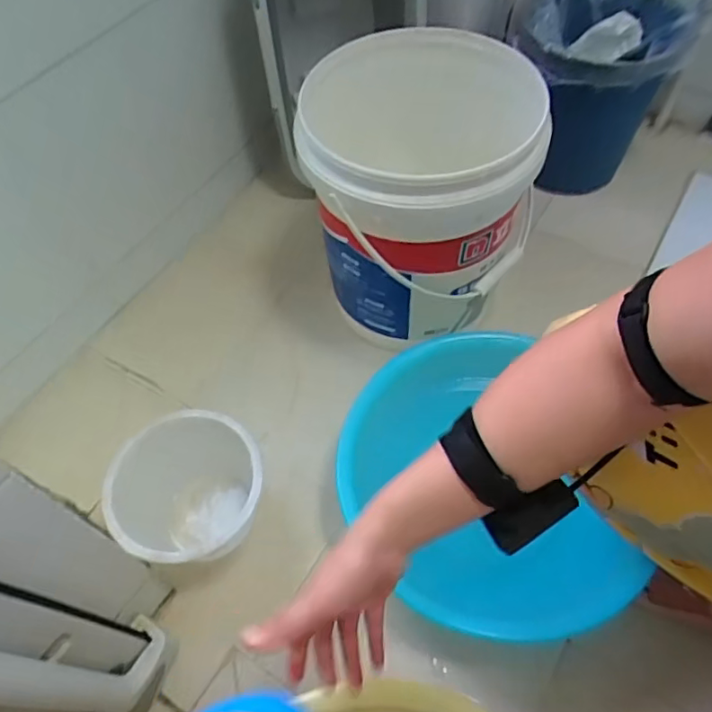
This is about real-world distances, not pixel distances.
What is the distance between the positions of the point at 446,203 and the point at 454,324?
0.281 m

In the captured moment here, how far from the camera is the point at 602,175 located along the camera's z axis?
3.661ft

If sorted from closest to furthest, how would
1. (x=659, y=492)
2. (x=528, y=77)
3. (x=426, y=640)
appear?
(x=659, y=492), (x=426, y=640), (x=528, y=77)

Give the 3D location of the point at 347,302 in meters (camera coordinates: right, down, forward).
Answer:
(-0.013, -0.083, 0.898)

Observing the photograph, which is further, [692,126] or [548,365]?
[692,126]

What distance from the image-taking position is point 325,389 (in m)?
1.021

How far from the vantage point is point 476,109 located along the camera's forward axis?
2.797 feet

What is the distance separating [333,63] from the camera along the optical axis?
0.760 metres

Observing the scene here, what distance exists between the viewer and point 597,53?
1013 millimetres

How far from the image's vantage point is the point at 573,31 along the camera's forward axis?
1030 millimetres

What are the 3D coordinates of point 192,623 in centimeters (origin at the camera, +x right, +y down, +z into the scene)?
(-20.0, 32.8, 71.5)

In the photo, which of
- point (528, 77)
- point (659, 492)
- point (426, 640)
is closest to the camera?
point (659, 492)

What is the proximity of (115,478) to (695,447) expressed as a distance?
0.621m

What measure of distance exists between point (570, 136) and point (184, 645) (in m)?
0.941

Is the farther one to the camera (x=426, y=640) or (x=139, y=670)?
(x=426, y=640)

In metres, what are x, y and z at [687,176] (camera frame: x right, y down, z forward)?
(0.668, -0.361, 1.173)

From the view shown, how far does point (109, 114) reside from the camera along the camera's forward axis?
47.96 inches

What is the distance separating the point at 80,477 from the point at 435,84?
2.461 feet

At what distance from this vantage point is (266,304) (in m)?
1.001

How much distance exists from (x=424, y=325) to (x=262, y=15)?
500mm

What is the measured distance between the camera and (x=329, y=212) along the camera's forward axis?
73.2cm

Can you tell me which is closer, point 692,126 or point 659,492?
point 659,492

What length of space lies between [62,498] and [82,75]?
0.842 meters
